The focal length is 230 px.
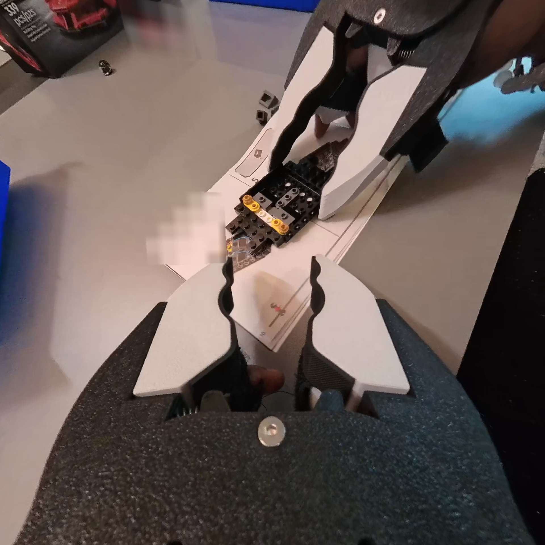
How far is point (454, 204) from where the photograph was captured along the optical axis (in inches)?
6.54

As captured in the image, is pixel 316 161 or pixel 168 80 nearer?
pixel 316 161

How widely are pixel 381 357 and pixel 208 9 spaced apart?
51.4 centimetres

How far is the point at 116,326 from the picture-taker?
0.17 m

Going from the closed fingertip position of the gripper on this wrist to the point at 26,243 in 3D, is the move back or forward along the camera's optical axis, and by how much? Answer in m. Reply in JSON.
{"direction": "forward", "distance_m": 0.063}

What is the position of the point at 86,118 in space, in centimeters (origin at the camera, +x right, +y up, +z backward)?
(-22.1, 18.4, -27.3)

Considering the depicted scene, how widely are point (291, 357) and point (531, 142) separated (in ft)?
0.81

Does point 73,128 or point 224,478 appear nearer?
point 224,478

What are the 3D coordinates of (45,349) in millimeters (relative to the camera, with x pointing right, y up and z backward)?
(-164, -56, -165)

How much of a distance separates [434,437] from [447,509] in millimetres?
14

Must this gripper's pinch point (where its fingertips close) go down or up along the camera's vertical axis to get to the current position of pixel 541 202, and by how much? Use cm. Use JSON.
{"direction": "up", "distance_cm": 4.0}

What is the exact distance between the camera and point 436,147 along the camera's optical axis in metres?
0.14

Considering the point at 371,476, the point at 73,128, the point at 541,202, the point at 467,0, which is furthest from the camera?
the point at 73,128

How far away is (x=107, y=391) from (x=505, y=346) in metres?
0.19

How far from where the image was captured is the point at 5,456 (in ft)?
0.46

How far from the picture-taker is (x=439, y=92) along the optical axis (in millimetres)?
110

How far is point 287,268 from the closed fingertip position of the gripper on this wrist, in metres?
0.02

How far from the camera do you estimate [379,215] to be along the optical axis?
17.1 cm

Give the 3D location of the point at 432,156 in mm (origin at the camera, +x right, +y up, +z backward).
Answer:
(99, 72, -141)

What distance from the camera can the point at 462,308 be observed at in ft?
0.46

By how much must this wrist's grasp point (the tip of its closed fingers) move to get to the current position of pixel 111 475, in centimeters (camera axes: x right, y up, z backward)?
(-3.1, -4.7, 10.0)

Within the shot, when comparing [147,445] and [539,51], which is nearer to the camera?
[147,445]

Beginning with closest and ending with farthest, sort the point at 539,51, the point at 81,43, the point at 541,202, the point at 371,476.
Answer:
1. the point at 371,476
2. the point at 539,51
3. the point at 541,202
4. the point at 81,43

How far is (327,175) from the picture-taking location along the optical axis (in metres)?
0.18

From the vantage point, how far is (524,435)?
0.11m
